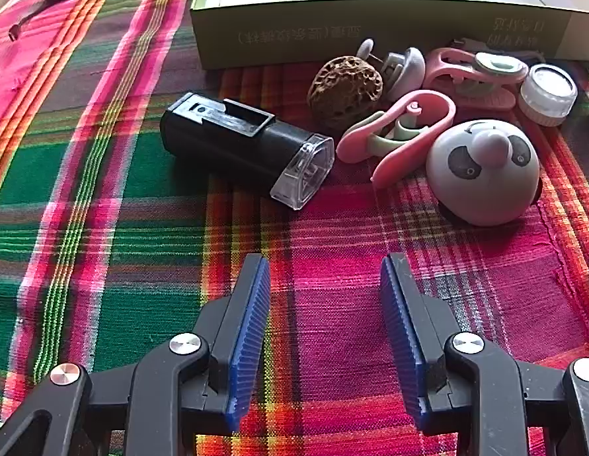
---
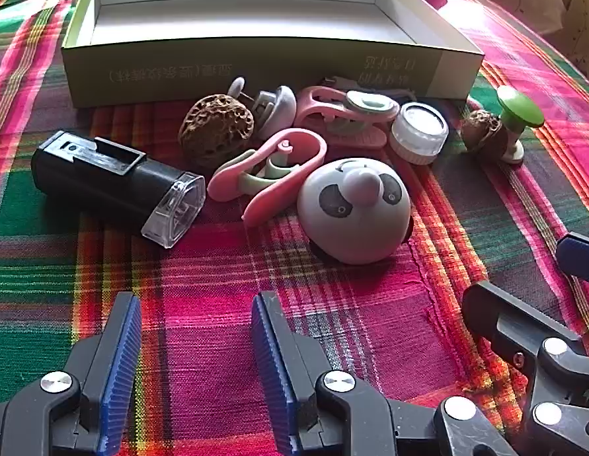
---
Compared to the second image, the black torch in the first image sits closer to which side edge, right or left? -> Right
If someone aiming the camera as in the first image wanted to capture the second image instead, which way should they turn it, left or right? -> Right
